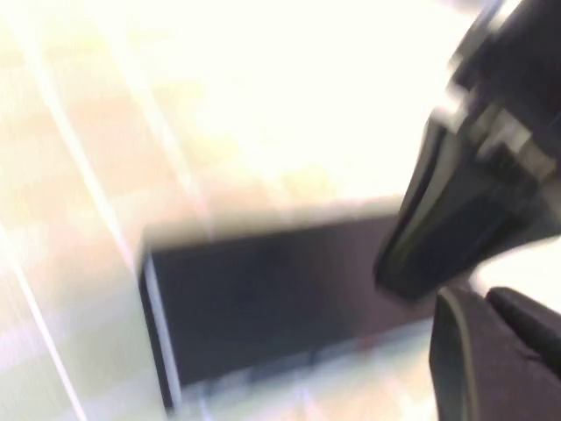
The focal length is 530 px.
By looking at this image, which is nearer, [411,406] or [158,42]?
[411,406]

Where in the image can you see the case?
(281, 297)

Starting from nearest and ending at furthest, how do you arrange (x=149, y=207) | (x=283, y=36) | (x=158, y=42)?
(x=149, y=207), (x=158, y=42), (x=283, y=36)

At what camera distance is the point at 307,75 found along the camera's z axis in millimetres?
376

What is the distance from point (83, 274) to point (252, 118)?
144mm

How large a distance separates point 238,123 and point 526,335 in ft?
0.875

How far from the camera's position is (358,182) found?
0.347 metres

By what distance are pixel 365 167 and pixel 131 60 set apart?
0.164 metres

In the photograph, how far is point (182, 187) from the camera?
304 mm

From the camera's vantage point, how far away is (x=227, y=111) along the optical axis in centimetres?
33.7

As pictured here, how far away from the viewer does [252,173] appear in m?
0.324

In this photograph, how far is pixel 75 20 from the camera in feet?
1.064

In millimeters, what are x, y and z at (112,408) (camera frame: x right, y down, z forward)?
(-75, 87, 244)

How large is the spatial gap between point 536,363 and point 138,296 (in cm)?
21.7

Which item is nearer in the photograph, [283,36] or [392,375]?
[392,375]

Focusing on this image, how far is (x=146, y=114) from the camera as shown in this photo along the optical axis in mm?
316

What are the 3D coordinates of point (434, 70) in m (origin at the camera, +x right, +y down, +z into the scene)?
(0.127, -0.118, 0.429)

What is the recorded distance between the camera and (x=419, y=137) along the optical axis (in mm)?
385
